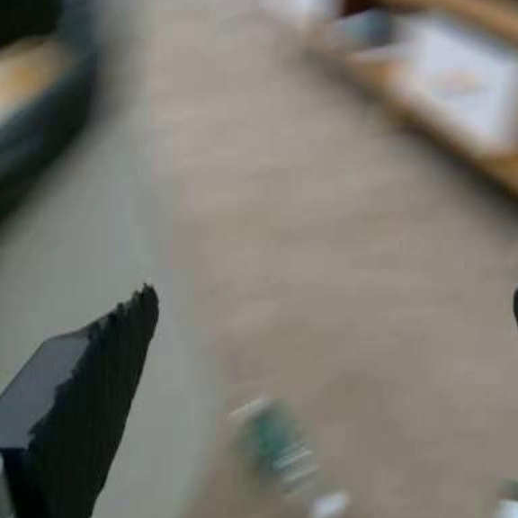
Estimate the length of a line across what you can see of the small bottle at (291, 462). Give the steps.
Actual size ≈ 7.0 cm
Edge pixels: (269, 479), (309, 449)
Size in the image = √((309 - 269)² + (479 - 449)²) = 50 px
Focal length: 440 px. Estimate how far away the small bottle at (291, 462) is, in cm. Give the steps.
Depth = focal length × actual size / size in the image = 440 × 7.0 / 50 = 61.6 cm
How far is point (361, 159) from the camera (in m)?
1.350
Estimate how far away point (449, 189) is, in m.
1.307
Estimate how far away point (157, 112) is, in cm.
135.7
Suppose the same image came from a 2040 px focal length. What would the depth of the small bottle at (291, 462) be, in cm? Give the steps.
Depth = focal length × actual size / size in the image = 2040 × 7.0 / 50 = 285.6 cm
